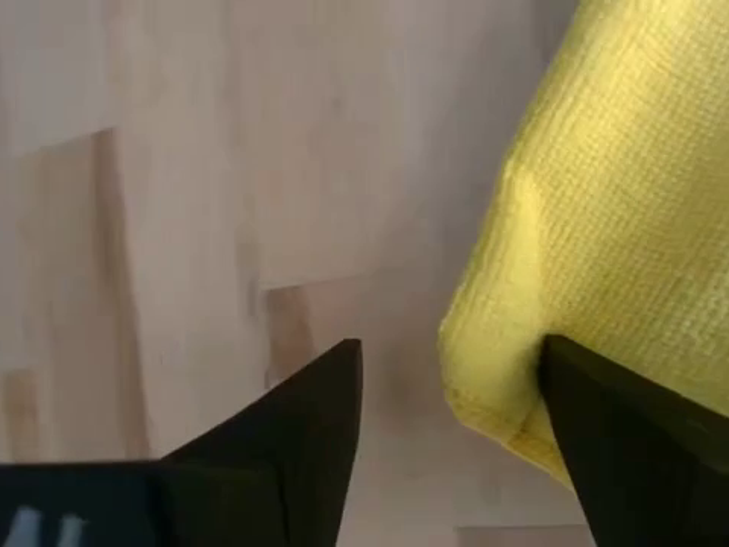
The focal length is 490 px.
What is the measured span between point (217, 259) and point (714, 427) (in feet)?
0.350

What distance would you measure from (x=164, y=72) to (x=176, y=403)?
0.275ft

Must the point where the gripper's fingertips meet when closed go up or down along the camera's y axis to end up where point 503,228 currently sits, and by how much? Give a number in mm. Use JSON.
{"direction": "up", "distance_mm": 28}

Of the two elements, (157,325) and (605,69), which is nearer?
(605,69)

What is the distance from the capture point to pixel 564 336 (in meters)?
0.098

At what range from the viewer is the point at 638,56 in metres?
0.088

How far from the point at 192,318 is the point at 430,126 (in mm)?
75

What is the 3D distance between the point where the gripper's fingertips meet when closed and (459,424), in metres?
0.014

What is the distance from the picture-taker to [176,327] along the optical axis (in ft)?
0.425

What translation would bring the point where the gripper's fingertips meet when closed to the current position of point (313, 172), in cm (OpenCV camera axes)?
(-3.2, -4.2, 0.7)

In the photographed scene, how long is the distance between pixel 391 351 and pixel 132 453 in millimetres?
79

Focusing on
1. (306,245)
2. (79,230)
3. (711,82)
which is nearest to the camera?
(711,82)

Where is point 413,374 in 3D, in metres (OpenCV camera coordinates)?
(0.011, 0.022, 0.108)

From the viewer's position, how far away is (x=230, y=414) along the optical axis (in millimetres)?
125

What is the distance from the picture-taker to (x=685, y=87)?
8.7cm

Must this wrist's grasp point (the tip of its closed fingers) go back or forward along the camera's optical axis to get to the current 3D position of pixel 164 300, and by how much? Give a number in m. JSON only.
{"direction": "forward", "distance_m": 0.023}

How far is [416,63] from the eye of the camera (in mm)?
105

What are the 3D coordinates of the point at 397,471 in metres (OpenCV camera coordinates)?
(0.008, 0.045, 0.110)

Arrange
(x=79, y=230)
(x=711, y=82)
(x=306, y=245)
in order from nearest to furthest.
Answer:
1. (x=711, y=82)
2. (x=306, y=245)
3. (x=79, y=230)

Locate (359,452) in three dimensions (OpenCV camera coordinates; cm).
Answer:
(-0.1, 4.1, 11.3)

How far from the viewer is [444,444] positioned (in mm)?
106

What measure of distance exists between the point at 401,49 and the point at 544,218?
48 millimetres

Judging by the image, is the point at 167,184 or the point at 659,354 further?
the point at 167,184

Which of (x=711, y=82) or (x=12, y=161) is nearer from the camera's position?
(x=711, y=82)

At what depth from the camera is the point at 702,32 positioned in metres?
0.086

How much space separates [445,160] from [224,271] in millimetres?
60

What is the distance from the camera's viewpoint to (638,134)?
90 mm
